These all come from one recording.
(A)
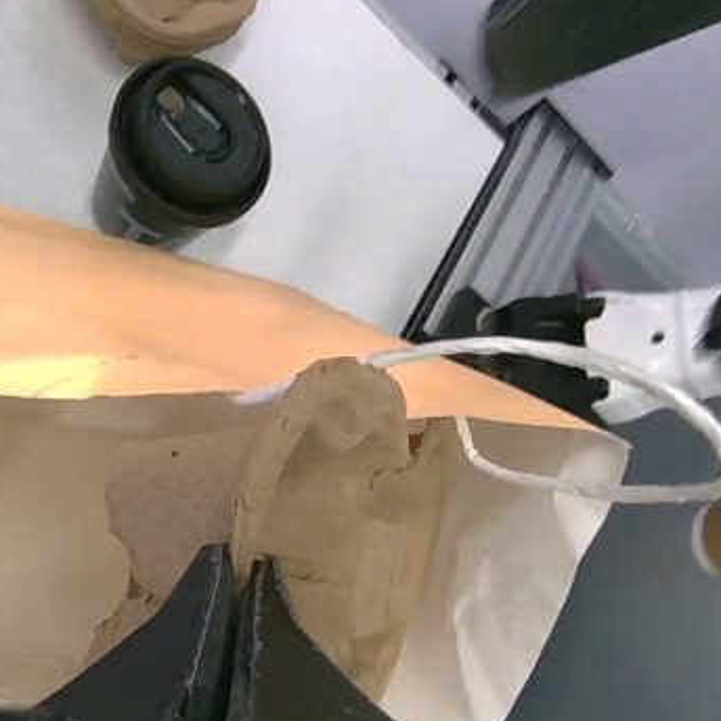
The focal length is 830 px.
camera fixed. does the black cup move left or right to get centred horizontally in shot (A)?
right
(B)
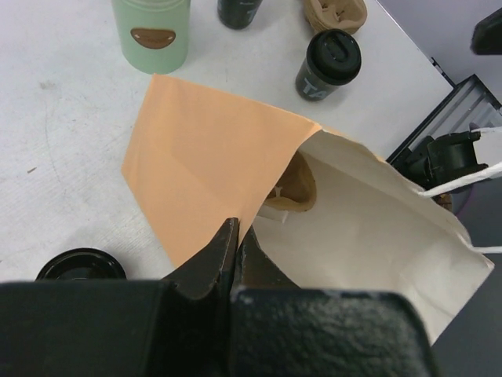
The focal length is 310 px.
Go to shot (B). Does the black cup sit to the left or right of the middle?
right
